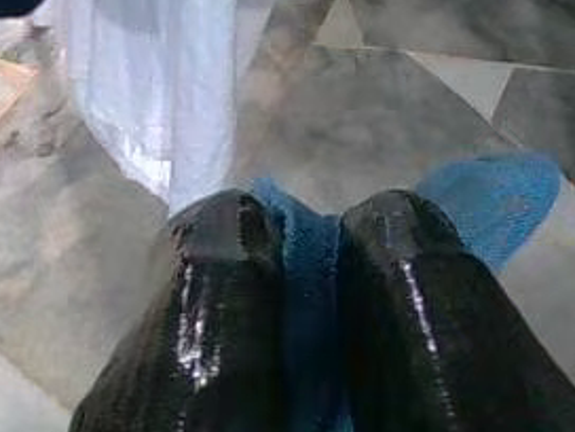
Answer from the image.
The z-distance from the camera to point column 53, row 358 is 33.2 inches.
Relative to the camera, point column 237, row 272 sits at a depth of 3.0 inches.
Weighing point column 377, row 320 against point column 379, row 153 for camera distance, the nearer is point column 377, row 320.
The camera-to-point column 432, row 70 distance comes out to 41.5 inches.
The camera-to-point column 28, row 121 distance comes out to 39.8 inches.
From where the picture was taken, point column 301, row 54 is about 42.0 inches away.
